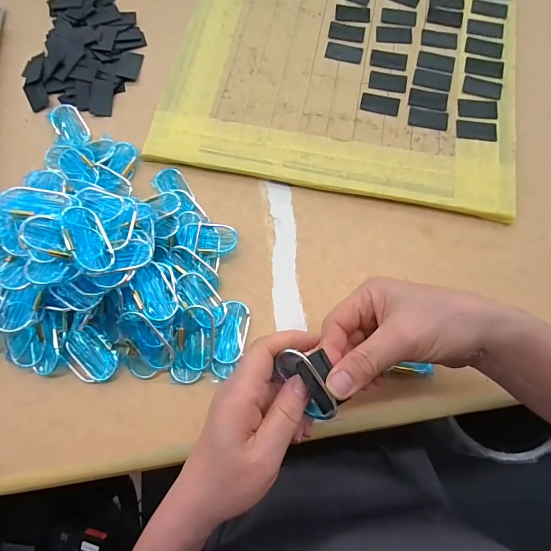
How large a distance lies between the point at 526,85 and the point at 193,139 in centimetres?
42.5

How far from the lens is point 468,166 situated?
39.6 cm

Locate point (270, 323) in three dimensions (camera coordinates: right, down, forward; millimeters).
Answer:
(-5, 46, 343)

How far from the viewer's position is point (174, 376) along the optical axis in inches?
12.59

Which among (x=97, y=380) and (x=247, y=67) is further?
(x=247, y=67)

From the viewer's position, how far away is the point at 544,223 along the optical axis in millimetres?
387

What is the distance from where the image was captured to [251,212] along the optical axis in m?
0.383

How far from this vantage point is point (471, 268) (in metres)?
0.369

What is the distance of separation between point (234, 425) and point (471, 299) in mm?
175

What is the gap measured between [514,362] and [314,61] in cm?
37.5

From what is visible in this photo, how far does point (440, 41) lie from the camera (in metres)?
0.449

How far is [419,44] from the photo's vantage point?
44.4cm

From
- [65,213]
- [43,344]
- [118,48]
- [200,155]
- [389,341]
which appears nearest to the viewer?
[389,341]

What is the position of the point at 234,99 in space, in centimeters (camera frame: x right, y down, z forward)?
(-4.7, -19.8, 41.6)

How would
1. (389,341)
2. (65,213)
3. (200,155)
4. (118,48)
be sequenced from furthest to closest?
1. (118,48)
2. (200,155)
3. (65,213)
4. (389,341)

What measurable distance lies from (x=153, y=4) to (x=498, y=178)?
46.4 centimetres

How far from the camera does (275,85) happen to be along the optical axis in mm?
423

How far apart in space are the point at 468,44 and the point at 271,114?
253mm

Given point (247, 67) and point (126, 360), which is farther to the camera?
point (247, 67)

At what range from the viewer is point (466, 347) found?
0.240 m

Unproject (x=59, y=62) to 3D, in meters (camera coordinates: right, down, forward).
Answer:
(-0.252, -0.248, 0.422)

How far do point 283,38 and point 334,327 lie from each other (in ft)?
1.203
